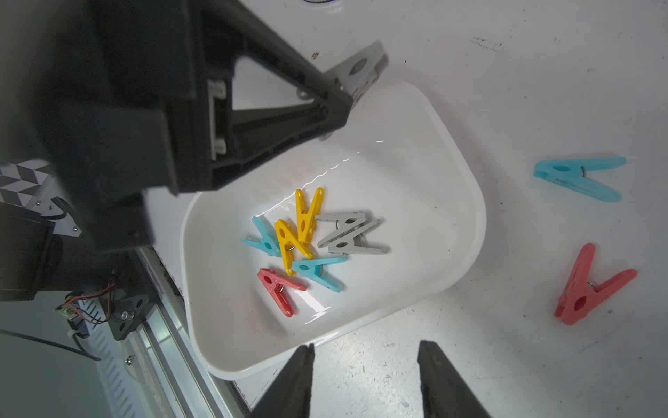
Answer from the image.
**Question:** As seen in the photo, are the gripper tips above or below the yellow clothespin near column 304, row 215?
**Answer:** In the photo, the gripper tips are below the yellow clothespin near column 304, row 215.

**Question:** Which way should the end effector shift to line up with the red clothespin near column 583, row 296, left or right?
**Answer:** The lateral correction needed for the red clothespin near column 583, row 296 is to the right.

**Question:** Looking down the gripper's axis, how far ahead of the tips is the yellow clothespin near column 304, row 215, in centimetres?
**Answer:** Moving straight along its axis, the tool tip reaches the level of the yellow clothespin near column 304, row 215 after 15.3 cm.

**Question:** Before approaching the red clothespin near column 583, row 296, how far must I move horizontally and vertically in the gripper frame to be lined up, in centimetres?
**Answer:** Aligning the claw with the red clothespin near column 583, row 296 in the gripper's own frame takes 16.1 cm right and 3.2 cm down.

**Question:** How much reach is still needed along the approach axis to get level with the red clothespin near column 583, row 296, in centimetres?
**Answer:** Depth-wise, along the approach, the red clothespin near column 583, row 296 lies in front of the fingers by 6.1 cm.

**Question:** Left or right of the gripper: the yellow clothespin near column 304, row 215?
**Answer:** In this image, the yellow clothespin near column 304, row 215 sits on the gripper's left.

